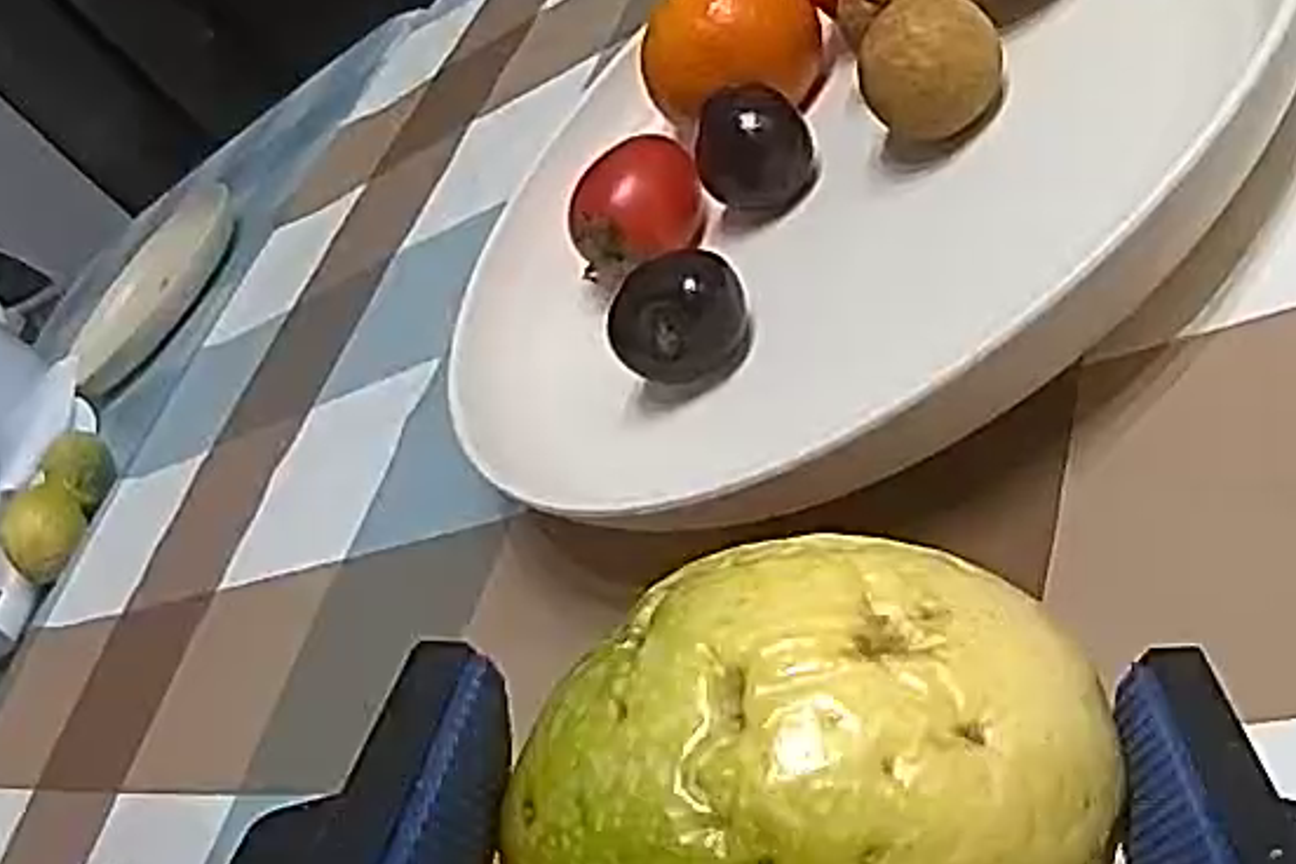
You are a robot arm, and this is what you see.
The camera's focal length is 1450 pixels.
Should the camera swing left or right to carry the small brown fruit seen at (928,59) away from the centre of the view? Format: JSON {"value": "left"}
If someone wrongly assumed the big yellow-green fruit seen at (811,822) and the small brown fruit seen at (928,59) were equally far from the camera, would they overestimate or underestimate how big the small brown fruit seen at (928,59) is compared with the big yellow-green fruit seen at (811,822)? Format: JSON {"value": "underestimate"}
